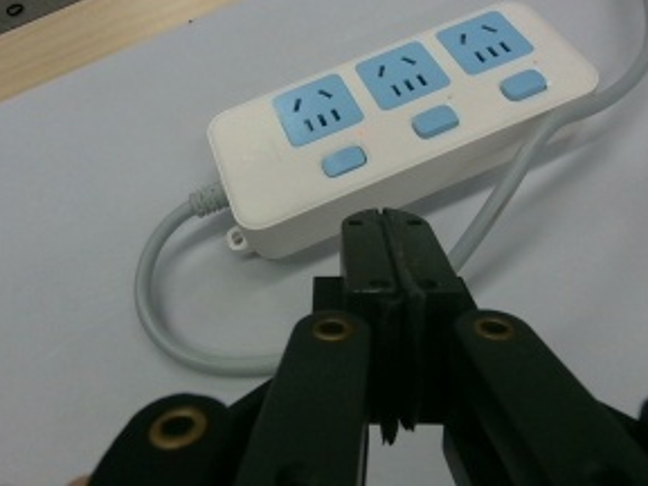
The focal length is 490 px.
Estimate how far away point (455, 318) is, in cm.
7.6
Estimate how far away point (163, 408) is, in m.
0.061
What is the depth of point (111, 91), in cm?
28.2
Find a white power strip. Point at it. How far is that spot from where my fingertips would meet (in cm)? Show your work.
Where the fingertips would meet: at (383, 248), depth ~ 11.4 cm
White power strip: at (401, 115), depth ~ 20.9 cm
Ahead = object depth - fingertip depth = 20.9 - 11.4 = 9.5 cm
Right of the fingertips ~ 1.6 cm
Down from the fingertips ~ -5.0 cm
Total distance = sqrt(ahead**2 + right**2 + down**2) = sqrt(9.5**2 + 1.6**2 + (-5.0)**2) = 10.9 cm
